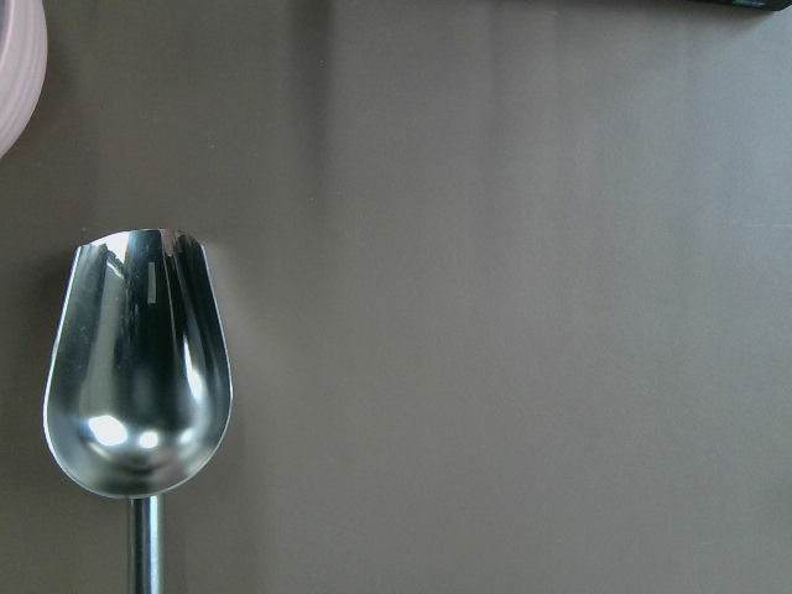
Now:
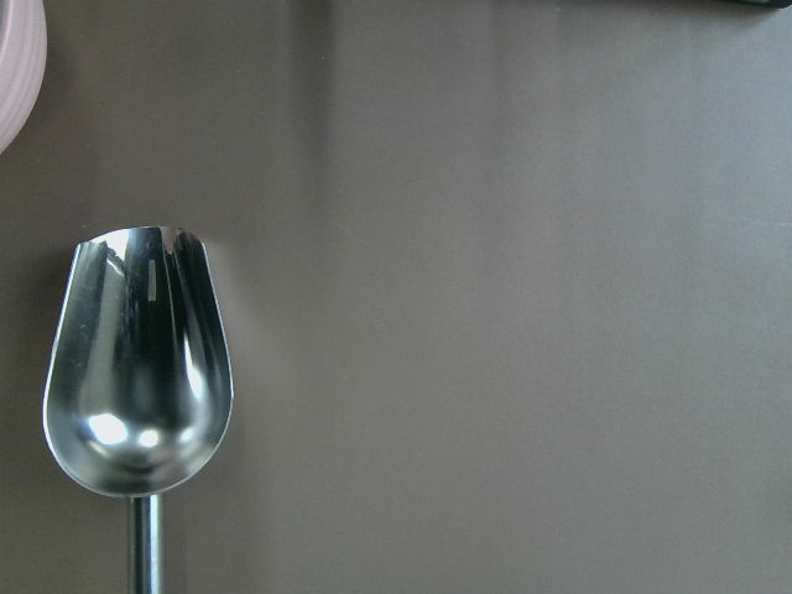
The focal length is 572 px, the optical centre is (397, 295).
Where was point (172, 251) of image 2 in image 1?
[172, 254]
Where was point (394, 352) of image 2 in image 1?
[392, 353]
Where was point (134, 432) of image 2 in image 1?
[134, 434]
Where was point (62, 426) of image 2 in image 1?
[62, 427]
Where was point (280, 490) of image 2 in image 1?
[279, 491]
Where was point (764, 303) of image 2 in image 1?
[761, 304]
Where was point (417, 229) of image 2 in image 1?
[415, 231]
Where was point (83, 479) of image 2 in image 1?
[83, 480]
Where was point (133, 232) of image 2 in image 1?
[132, 234]
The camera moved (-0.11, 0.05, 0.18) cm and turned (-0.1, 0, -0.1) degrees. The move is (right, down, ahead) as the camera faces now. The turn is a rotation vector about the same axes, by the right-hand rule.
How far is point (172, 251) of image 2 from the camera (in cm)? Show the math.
Match in image 1: (172, 254)
Lens distortion: small
With the camera's turn undone = (172, 254) rotated by (0.1, 0, 0.1) degrees = (172, 253)
Disparity in y = 253 − 251 = 2 px, too small to triangulate
Estimated depth ≈ 33.3 cm
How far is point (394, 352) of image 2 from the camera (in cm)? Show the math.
Match in image 1: (392, 353)
Lens distortion: small
With the camera's turn undone = (392, 353) rotated by (0.1, 0, 0.1) degrees = (392, 352)
Disparity in x = 392 − 394 = -2 px, too small to triangulate
Estimated depth ≈ 36.2 cm
